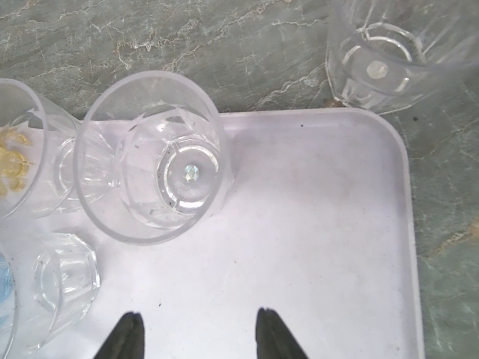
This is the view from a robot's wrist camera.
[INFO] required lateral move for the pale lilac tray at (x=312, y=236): right
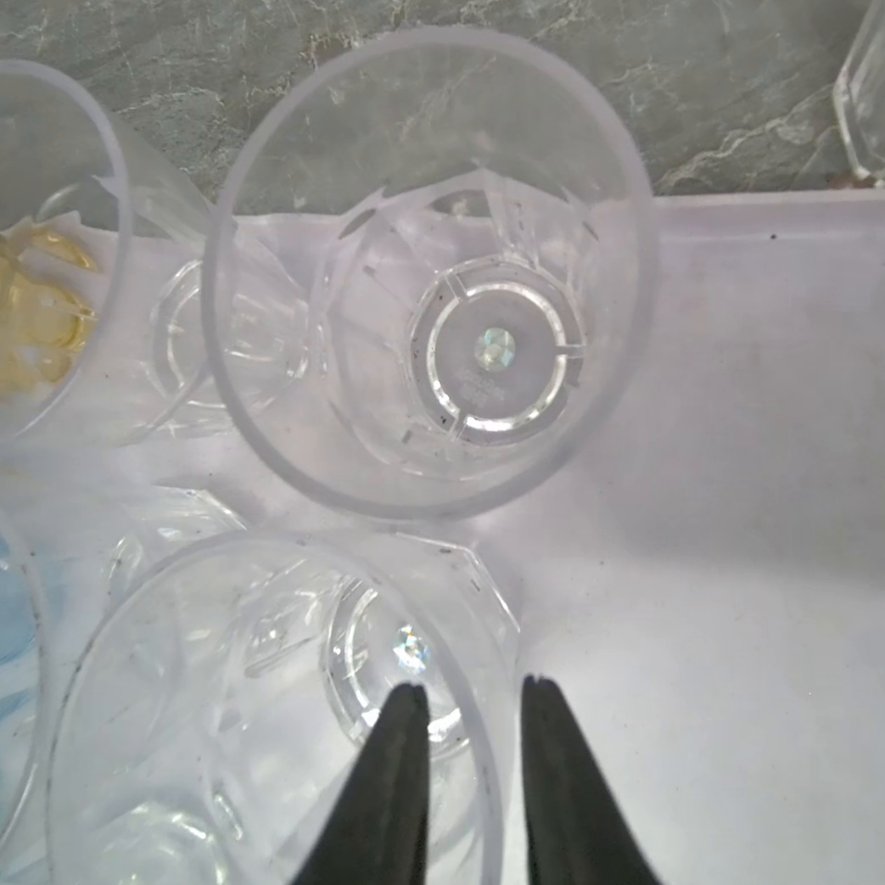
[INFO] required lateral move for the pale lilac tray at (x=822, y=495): right
